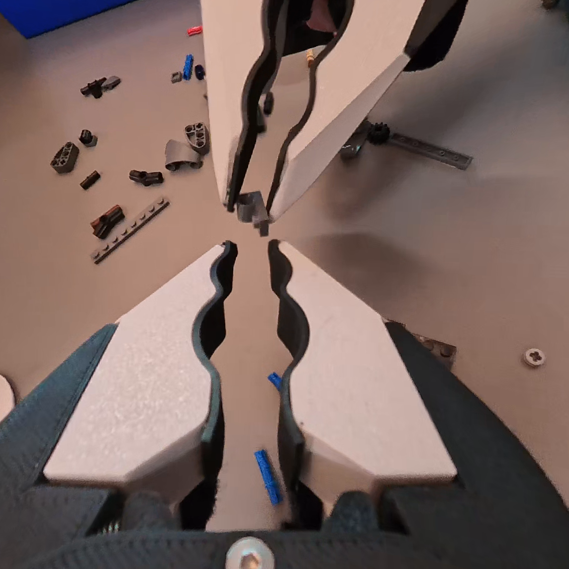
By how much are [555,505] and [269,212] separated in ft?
0.351

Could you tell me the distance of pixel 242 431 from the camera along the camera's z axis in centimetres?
20.1

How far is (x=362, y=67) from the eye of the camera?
0.397 ft

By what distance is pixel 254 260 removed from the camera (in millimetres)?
238

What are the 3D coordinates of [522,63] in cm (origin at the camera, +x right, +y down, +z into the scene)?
(14.1, -13.3, 25.5)

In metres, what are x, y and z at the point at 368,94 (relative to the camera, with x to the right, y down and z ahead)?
(0.024, -0.057, 0.124)

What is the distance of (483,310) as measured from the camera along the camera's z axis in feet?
0.669

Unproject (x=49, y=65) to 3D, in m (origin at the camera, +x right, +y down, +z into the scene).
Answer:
(-0.221, -0.203, 0.357)

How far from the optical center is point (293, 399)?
0.076 meters

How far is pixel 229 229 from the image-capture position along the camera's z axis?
25.0cm

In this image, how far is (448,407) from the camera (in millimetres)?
77

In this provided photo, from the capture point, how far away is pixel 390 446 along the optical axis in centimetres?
6.9

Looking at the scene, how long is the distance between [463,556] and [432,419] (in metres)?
0.022

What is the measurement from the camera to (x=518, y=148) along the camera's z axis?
0.767 ft
